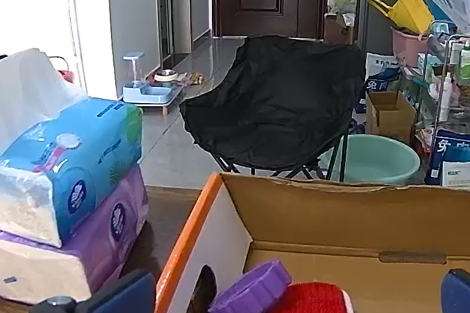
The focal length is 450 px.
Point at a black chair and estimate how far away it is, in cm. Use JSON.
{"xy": [272, 105], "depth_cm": 158.1}
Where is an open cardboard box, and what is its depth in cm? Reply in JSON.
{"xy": [422, 210], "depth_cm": 34.2}
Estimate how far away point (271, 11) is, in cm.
438.1
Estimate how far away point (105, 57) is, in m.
2.418
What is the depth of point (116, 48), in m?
2.467
